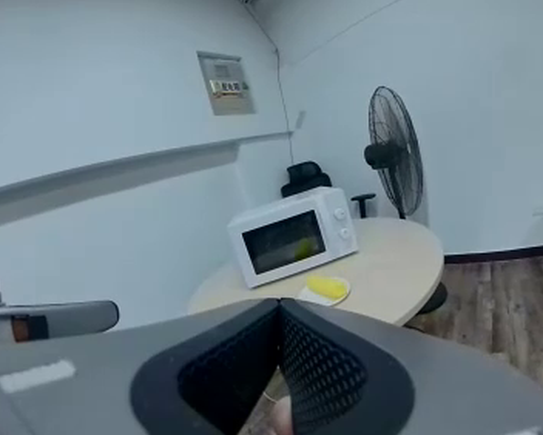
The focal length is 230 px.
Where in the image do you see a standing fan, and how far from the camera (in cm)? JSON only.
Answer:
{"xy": [392, 155], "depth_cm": 123.5}

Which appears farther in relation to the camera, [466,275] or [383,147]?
[466,275]

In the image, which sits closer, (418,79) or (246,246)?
(246,246)

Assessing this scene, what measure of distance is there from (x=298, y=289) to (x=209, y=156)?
1.309 m

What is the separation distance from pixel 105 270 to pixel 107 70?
119.2 cm

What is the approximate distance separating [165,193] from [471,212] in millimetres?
2185

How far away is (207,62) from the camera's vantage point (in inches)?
62.66

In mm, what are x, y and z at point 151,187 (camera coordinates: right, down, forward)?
(-777, -182, 1420)

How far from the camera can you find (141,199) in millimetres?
1371

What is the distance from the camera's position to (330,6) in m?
1.499

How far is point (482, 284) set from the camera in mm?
1237

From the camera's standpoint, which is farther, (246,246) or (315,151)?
(315,151)

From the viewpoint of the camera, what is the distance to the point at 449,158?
138.5 cm

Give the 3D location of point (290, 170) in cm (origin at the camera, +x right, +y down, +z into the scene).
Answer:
(16.9, -41.3, 200.8)

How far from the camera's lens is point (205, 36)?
155.1 centimetres

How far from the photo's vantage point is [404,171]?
4.146 ft

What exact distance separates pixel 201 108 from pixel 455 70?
6.011ft

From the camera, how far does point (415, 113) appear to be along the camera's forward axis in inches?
56.47
